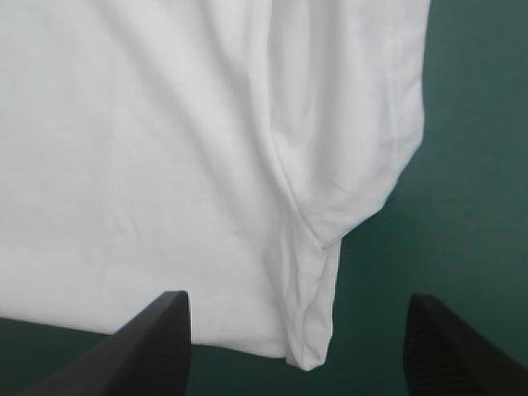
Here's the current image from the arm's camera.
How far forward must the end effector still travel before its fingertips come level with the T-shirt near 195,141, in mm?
approximately 140 millimeters
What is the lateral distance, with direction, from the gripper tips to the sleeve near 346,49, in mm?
right by 24 millimeters
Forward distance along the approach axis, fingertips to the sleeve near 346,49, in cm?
approximately 13.9 centimeters
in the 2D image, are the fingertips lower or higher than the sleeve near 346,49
lower
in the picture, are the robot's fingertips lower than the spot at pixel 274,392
no
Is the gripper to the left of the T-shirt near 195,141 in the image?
no
